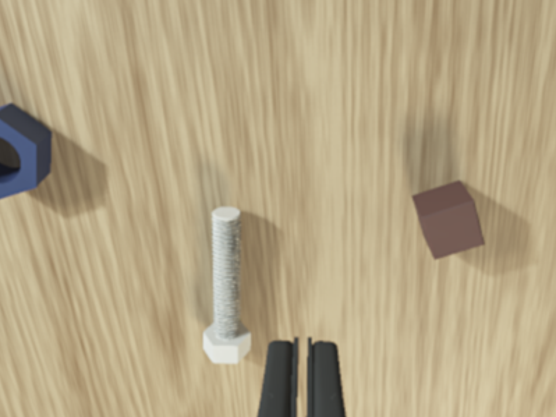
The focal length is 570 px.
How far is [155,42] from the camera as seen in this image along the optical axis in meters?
0.180

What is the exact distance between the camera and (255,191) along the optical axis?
7.97 inches

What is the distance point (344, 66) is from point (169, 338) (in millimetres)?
126

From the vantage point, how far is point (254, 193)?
0.203m

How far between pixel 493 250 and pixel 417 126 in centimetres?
5.9

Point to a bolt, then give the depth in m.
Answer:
(226, 327), 0.213 m

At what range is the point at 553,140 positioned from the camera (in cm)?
19.3

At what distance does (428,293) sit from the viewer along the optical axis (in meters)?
0.221

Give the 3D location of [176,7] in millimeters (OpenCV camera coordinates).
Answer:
(-31, -61, 175)

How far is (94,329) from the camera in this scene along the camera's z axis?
0.229 meters

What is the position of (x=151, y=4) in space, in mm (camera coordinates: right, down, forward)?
(-38, -62, 175)

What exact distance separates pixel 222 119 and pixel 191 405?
12.8cm

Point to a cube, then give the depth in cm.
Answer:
(448,219), 18.7 cm

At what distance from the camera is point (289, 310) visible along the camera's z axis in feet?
0.737

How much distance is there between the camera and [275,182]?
0.658ft

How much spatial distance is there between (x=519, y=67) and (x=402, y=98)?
0.039m
